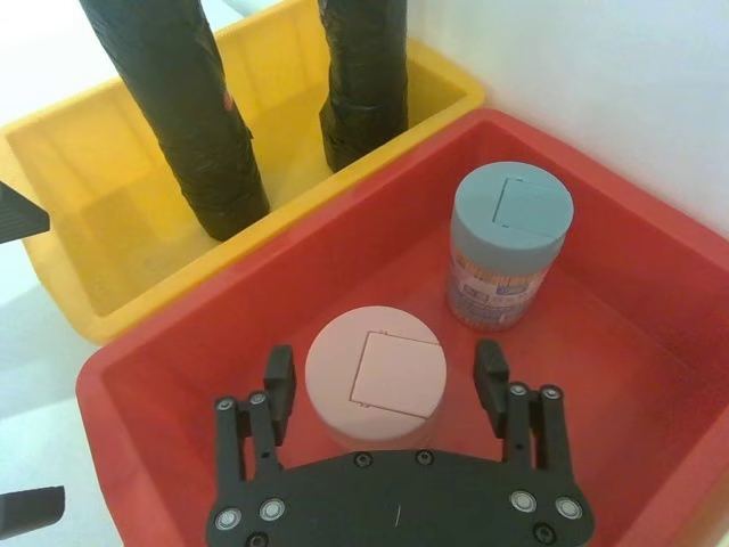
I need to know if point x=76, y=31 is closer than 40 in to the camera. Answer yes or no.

yes

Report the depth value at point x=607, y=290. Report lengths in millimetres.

237

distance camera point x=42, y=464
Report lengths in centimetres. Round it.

23

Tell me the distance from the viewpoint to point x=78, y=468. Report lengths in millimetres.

225

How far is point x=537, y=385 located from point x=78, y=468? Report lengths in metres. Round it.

0.24

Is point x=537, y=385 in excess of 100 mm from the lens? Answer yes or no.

yes

